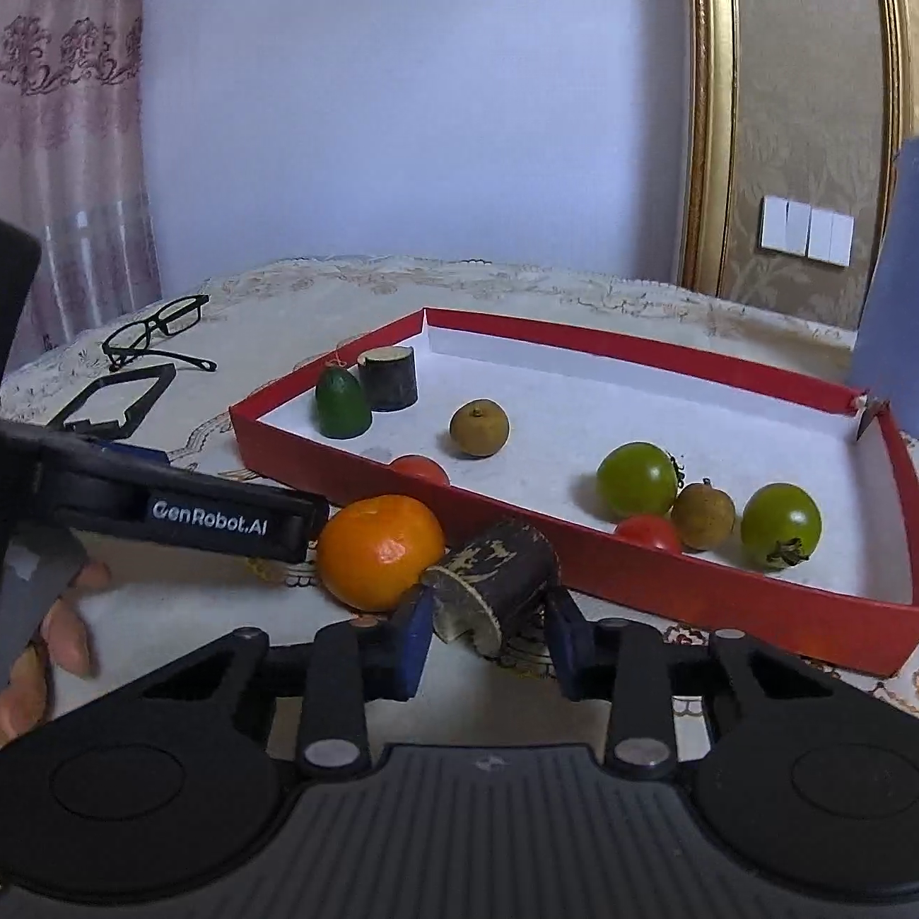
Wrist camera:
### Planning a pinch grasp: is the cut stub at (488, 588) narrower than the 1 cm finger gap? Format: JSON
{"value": false}

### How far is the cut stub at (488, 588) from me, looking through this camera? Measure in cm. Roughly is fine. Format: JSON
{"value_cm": 13}

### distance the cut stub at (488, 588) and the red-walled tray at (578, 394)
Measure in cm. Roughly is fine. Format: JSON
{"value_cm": 21}

